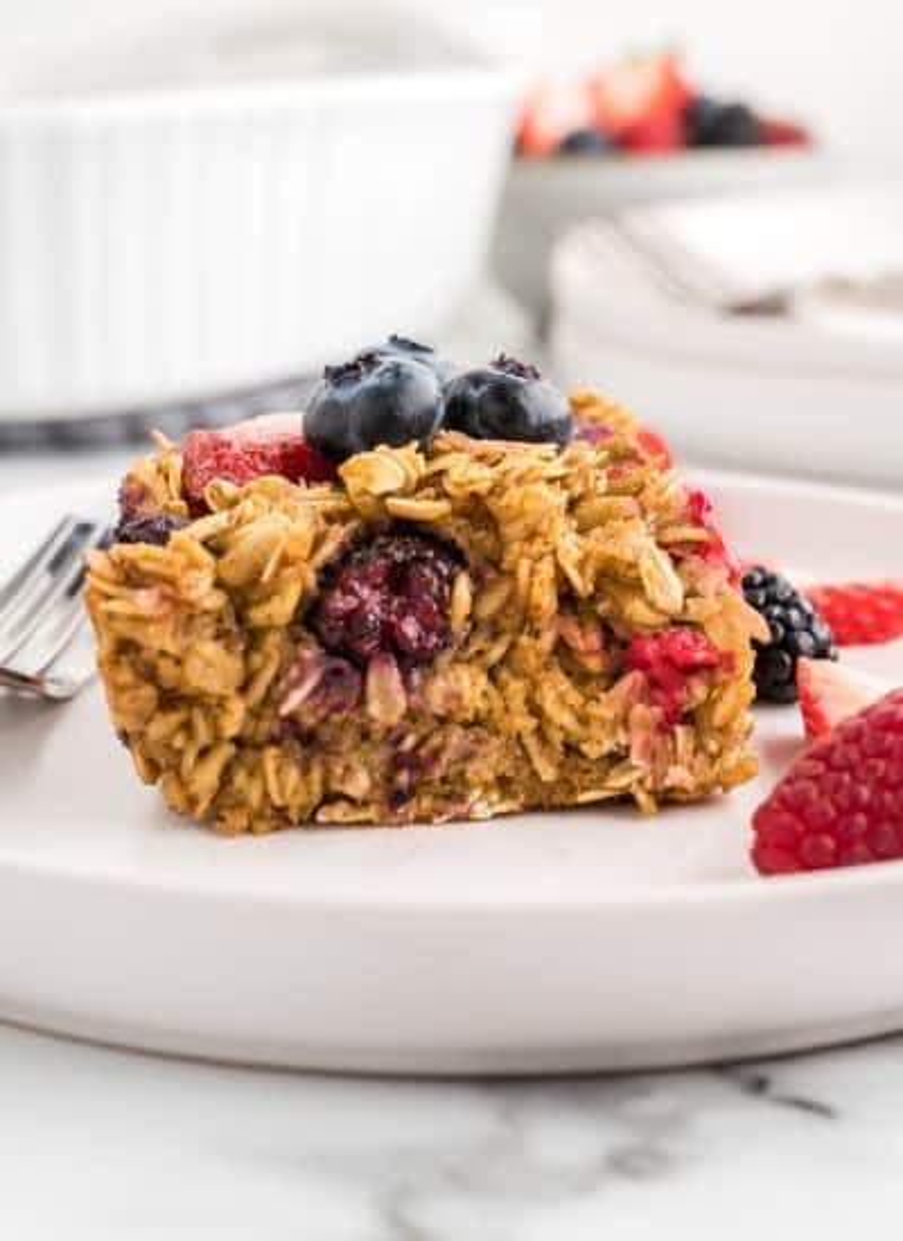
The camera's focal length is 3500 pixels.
In this image, the depth of the strawberry slice at (251, 454) is roughly 39 cm.
In camera coordinates, the blackberry at (387, 599) has a depth of 37 cm.
Along the camera's viewing axis, the baked oatmeal slice at (427, 632) is 37 cm out.
The distance between the lens and the blueberry at (373, 405) is 38 cm.
The z-distance from the camera to the point at (533, 407) is 39 cm.
